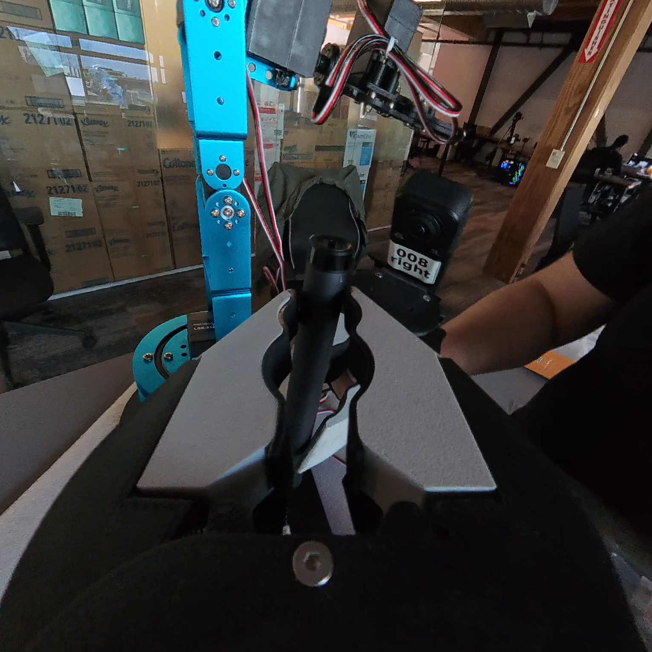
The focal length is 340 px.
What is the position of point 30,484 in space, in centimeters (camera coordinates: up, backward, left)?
(-11.6, -25.2, 21.8)

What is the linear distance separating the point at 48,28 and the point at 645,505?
2.539m

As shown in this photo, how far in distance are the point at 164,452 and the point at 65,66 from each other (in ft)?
7.959

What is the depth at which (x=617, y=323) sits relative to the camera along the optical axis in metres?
0.330

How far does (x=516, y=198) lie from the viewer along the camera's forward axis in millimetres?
2942

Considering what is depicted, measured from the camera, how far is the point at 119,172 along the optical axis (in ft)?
6.751

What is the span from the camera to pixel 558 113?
2.591 meters

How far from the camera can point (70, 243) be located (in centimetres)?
207.1

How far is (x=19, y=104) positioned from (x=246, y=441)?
2401 mm

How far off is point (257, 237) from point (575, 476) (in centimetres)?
207.4

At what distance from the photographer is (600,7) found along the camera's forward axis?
227.2 cm

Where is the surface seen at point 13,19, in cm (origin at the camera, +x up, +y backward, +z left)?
(135.2, -149.1, 138.3)

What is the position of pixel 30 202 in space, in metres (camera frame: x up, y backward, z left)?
(0.674, -1.843, 1.606)

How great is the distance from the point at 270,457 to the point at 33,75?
2.409 meters

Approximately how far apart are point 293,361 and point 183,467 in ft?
0.284

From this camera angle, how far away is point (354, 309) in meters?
0.120

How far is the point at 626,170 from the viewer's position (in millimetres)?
4862

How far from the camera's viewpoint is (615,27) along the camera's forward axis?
7.382 feet
